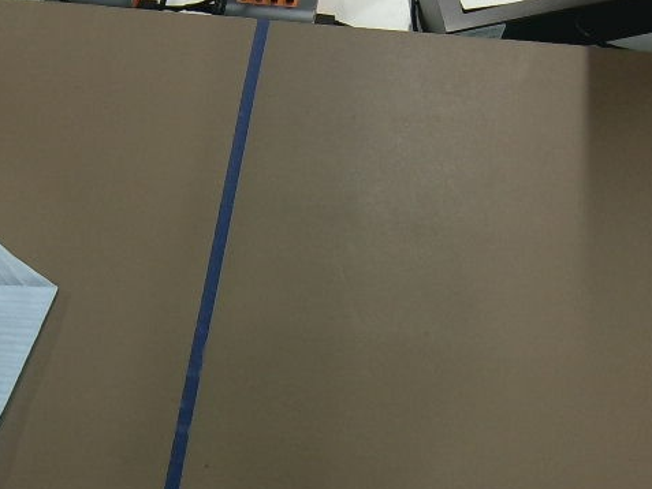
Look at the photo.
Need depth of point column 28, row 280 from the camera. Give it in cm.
About 45.3 cm
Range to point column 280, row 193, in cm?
About 46.8 cm
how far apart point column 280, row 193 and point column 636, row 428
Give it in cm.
About 28.8 cm
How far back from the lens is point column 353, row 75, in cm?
About 49.4 cm
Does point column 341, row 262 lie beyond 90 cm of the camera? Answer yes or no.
No
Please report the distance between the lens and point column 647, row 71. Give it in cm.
About 48.8 cm
